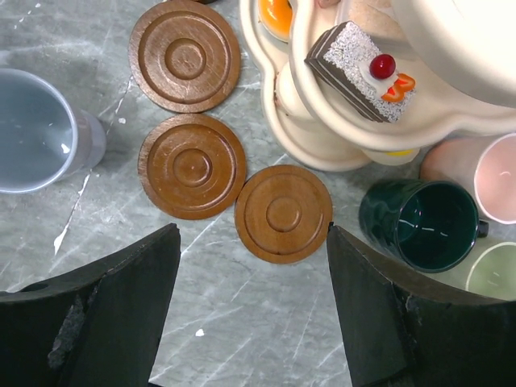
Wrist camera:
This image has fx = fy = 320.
Along the camera's axes (x forward, y right, z up), how many centimetres is the dark green mug from the gripper's fingertips in x, in y, and in z? Make each value positive if it lies on that axis's positive side of the fingertips. [21.5, 19.2, -1.9]
